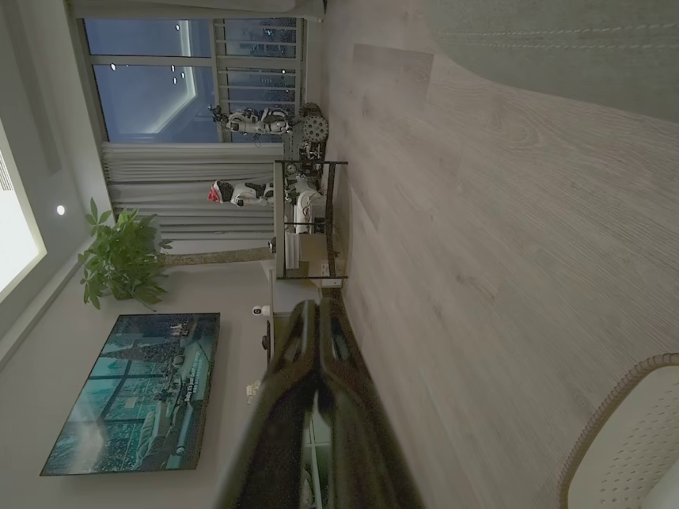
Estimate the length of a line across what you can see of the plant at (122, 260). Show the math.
Actual size ≈ 76.2 cm
Edges: (118, 299), (129, 209)
Size in pixels = √((129 - 118)² + (299 - 209)²) = 91 px
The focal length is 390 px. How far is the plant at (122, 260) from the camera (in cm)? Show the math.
Depth = focal length × actual size / size in pixels = 390 × 76.2 / 91 = 326.6 cm
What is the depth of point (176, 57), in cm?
356.4
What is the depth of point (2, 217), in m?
3.158
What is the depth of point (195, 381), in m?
2.419
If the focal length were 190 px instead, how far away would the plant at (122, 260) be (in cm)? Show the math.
Depth = focal length × actual size / size in pixels = 190 × 76.2 / 91 = 159.1 cm
